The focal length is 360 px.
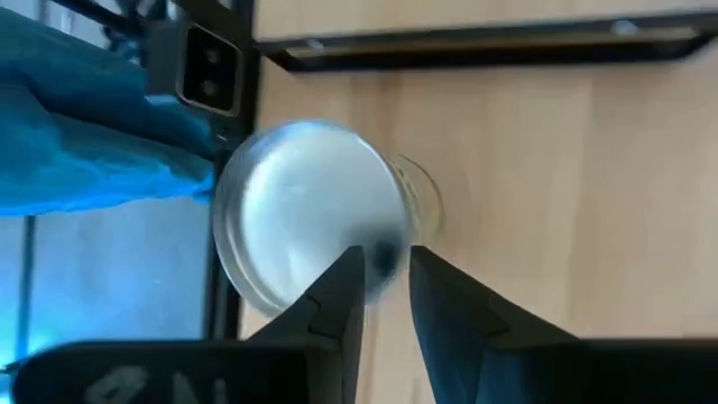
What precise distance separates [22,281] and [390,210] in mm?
1938

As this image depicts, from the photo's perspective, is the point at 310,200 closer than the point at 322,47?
Yes

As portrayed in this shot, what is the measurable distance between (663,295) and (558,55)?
0.121 metres

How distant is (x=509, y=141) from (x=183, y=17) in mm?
182

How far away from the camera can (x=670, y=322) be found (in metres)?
0.163

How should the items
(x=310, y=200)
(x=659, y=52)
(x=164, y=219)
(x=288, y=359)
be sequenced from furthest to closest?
(x=164, y=219), (x=659, y=52), (x=310, y=200), (x=288, y=359)

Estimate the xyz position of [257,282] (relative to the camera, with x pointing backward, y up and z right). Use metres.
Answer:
(-0.125, -0.028, -0.035)

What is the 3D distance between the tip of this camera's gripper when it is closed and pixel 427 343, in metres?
0.025

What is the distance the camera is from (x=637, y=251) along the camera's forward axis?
0.548 ft

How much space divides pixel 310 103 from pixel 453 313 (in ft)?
0.581

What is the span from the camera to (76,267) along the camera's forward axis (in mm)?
1342

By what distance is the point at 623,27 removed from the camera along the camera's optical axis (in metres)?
0.138

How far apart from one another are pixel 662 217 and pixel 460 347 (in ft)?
0.486

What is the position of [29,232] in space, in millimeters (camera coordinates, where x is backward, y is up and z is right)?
(-1438, -132, -1310)

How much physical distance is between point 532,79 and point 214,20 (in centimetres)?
17.2

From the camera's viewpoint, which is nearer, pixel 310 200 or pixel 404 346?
pixel 310 200

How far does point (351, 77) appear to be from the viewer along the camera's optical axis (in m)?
0.215

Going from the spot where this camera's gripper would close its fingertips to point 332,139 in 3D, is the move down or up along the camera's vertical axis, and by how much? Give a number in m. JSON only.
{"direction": "up", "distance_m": 0.037}

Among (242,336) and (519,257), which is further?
(242,336)

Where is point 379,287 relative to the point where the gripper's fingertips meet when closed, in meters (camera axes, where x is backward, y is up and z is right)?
(0.000, -0.008, -0.004)

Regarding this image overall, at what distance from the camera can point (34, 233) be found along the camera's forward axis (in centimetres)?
142.5

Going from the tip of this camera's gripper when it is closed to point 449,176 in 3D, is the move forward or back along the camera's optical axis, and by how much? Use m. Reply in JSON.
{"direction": "forward", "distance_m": 0.088}

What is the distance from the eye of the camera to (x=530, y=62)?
18.1cm

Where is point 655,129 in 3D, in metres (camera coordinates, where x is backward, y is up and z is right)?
(-0.164, 0.032, 0.135)

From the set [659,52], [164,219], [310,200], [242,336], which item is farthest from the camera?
[164,219]

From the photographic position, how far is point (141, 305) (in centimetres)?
121.6

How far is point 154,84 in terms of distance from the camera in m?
0.194
